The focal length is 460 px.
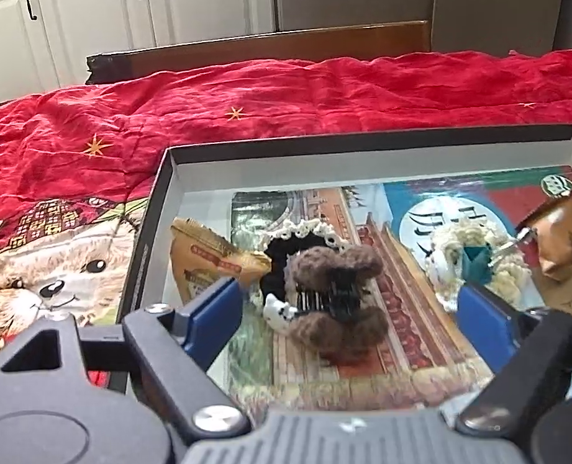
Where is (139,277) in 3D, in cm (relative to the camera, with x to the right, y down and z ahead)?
(-8.1, 2.6, 24.5)

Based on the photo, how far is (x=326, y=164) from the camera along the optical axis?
1.046 feet

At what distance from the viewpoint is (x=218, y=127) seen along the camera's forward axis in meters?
0.388

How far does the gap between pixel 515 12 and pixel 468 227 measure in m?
1.267

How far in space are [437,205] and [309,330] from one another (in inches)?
5.70

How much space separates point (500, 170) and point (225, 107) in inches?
9.69

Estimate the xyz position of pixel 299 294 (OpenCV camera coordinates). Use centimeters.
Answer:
(0.6, 3.0, 22.3)

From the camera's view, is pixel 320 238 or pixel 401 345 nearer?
pixel 401 345

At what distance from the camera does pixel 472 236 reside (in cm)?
25.3

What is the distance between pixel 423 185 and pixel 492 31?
1.197 meters

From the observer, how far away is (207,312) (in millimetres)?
124

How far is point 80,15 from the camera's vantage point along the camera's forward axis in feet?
4.780

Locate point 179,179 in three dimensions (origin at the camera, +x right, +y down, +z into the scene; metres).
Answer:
(-0.076, -0.036, 0.321)

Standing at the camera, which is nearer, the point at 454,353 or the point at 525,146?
the point at 454,353

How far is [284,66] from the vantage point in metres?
0.450

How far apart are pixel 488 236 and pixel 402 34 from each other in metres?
0.373

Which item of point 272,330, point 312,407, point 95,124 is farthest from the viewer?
point 95,124

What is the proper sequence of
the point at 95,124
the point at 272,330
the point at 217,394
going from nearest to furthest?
the point at 217,394 < the point at 272,330 < the point at 95,124

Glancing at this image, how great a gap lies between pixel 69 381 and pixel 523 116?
42.5cm

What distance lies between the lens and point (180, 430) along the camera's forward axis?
6.4cm

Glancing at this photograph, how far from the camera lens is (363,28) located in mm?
538

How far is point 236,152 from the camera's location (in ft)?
1.040

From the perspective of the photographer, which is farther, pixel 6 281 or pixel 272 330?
pixel 6 281
